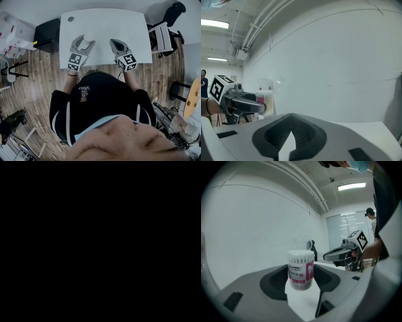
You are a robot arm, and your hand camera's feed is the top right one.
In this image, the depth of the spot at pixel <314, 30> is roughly 0.82 m.
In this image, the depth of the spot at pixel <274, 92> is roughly 1.23 m.
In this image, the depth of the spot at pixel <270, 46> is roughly 1.41 m.
